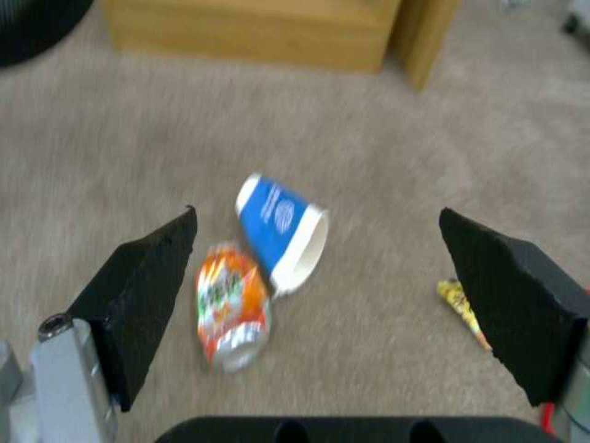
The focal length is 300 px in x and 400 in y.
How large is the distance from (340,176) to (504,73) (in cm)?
71.9

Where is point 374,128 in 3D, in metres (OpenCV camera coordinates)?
(0.180, -0.154, 0.672)

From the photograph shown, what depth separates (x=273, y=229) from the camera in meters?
0.41

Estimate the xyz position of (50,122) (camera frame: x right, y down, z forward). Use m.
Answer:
(-0.442, -0.132, 0.542)

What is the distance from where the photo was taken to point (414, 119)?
713 mm

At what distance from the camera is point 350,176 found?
584 mm

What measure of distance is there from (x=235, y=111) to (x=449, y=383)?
0.53 meters

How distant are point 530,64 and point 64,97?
1.31 meters

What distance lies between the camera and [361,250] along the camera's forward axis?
50.3 cm

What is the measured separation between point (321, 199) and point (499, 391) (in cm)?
34.3

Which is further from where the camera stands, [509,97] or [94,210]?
[509,97]

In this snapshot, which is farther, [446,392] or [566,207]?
[566,207]

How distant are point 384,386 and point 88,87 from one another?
0.68m

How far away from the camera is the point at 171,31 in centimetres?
61.0

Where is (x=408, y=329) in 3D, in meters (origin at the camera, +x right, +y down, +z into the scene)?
(0.170, 0.122, 0.444)

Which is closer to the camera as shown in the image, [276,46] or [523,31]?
[276,46]

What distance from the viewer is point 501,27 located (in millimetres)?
1108

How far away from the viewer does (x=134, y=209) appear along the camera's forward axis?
478 mm

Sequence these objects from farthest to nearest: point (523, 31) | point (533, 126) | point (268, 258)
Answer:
1. point (523, 31)
2. point (533, 126)
3. point (268, 258)

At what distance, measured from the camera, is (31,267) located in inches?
16.05

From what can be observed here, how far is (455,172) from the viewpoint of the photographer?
64.1 cm

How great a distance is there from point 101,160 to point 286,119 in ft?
1.14

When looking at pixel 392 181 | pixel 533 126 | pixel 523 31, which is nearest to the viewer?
pixel 392 181
